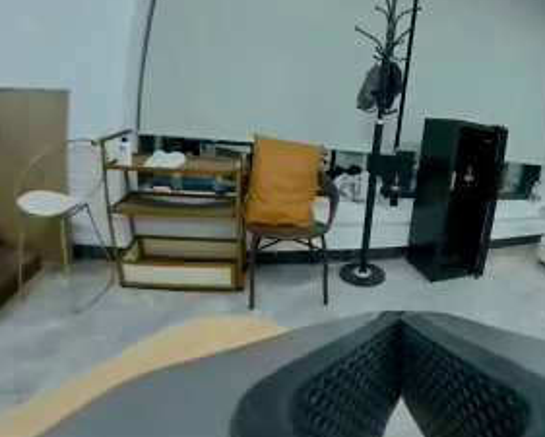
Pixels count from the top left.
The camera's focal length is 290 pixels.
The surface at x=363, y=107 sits 1.60 m from the camera.
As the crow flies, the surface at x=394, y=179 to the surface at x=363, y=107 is 0.64 m.
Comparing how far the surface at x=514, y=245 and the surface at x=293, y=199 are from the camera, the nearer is the surface at x=293, y=199.
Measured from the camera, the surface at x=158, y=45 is 1.74 m away.
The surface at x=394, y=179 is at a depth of 1.98 m.
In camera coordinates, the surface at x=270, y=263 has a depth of 2.03 m.
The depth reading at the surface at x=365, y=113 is 1.88 m.
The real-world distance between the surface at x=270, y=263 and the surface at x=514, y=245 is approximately 2.22 m.
